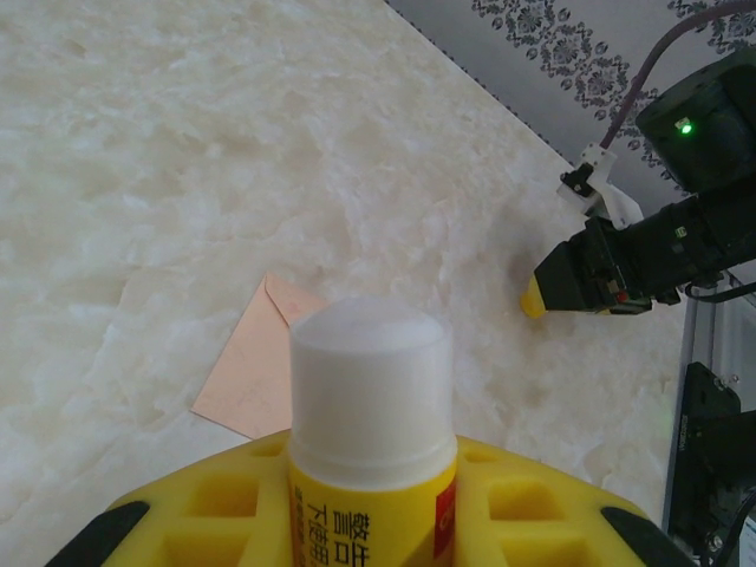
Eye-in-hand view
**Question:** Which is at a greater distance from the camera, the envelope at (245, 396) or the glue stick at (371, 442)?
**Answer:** the envelope

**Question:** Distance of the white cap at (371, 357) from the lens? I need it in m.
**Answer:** 0.058 m

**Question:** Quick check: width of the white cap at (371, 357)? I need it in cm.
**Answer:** 2.2 cm

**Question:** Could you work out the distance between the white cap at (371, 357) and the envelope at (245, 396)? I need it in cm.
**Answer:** 25.8 cm

